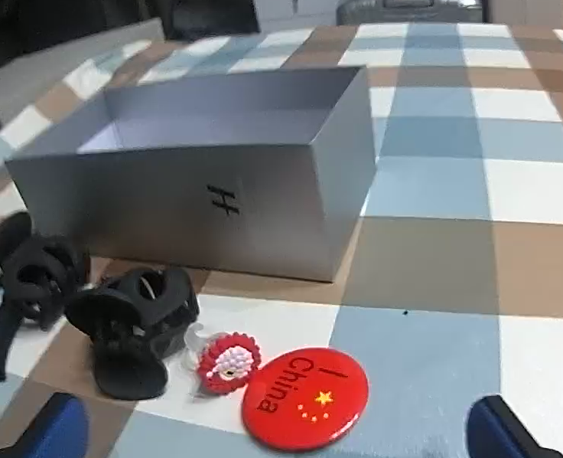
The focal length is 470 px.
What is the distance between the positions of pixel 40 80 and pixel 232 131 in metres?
0.41

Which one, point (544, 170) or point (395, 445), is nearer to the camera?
point (395, 445)

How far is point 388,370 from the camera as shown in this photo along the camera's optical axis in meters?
0.16

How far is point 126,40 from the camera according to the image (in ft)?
2.14

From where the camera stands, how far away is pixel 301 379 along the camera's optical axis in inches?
5.96

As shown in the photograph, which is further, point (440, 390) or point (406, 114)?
point (406, 114)

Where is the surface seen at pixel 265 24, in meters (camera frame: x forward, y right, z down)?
(1.734, -0.060, -0.802)

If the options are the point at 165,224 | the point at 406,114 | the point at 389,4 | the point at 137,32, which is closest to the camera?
the point at 165,224

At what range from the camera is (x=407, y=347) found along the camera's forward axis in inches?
6.40

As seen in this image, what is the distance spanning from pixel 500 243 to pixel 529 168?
0.249 feet

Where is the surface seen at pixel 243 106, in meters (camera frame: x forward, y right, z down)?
(0.270, -0.022, -0.072)

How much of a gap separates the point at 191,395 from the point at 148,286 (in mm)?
46

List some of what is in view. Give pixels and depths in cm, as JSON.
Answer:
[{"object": "red China badge", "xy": [304, 397], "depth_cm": 14.5}]

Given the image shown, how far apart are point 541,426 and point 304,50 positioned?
1.593 ft

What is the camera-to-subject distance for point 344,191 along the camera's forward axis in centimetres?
20.3

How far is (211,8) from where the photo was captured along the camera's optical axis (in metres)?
1.93

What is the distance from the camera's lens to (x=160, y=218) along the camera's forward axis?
0.21 m

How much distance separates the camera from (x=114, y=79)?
1.929 ft
